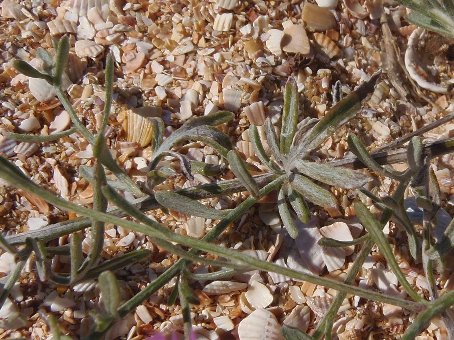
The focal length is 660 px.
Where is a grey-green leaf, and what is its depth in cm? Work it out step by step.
Pixel: (289, 115)
Edges: (285, 153), (293, 77)
Size in the image = √((293 - 285)² + (153 - 77)²) = 76 px
Real size ≈ 2.1 cm
Depth = focal length × real size / size in the image = 660 × 2.1 / 76 = 18.2 cm
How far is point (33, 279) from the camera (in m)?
0.184
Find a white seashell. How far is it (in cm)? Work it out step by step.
Pixel: (414, 64)
Edges: (410, 36), (429, 90)
Size in the image = √((429 - 410)² + (90 - 36)²) = 57 px
Real size ≈ 1.9 cm
Depth = focal length × real size / size in the image = 660 × 1.9 / 57 = 22.0 cm
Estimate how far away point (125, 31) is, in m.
0.215
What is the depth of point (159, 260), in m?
0.190
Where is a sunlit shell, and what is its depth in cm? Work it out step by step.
Pixel: (223, 287)
Edges: (202, 289), (247, 285)
Size in the image = √((247 - 202)² + (289 - 285)²) = 45 px
Real size ≈ 1.3 cm
Depth = focal length × real size / size in the image = 660 × 1.3 / 45 = 19.1 cm
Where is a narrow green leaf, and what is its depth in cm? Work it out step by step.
Pixel: (384, 247)
Edges: (356, 202), (423, 303)
Size in the image = √((423 - 356)² + (303 - 202)²) = 121 px
Real size ≈ 2.9 cm
Depth = focal length × real size / size in the image = 660 × 2.9 / 121 = 15.8 cm
